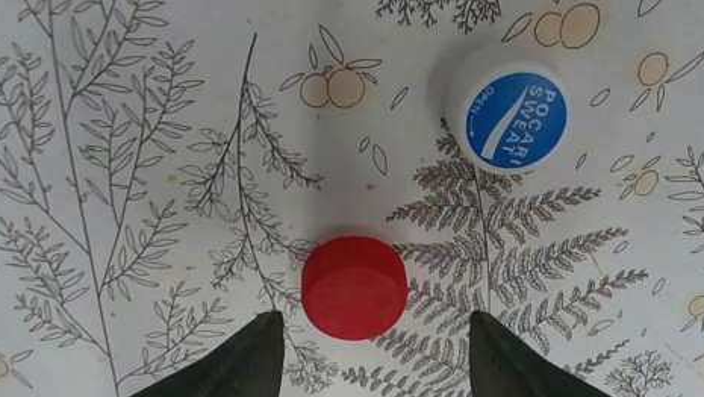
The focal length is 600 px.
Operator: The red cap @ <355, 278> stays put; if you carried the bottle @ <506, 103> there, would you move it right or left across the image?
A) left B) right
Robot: A
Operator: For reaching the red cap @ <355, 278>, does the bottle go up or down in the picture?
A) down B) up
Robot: A
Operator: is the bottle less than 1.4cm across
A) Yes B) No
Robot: B
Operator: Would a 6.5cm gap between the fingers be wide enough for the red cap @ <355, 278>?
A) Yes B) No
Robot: A
